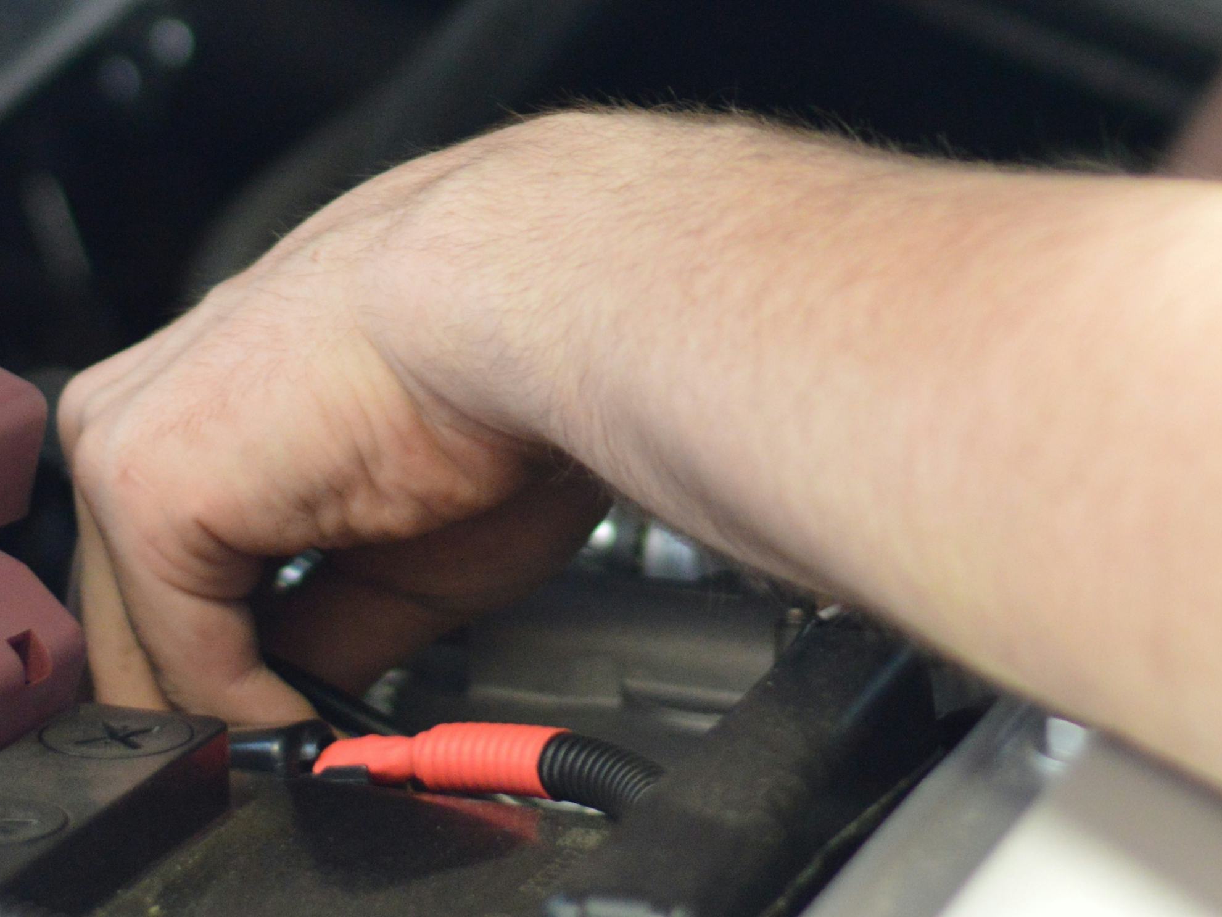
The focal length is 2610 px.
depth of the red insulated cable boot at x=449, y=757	49.5 cm
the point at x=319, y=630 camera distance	59.7 cm
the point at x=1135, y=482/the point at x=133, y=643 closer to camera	The point at x=1135, y=482
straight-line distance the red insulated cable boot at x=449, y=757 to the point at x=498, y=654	12.7 cm
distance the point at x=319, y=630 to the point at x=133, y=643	4.5 cm
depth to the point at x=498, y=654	62.2 cm
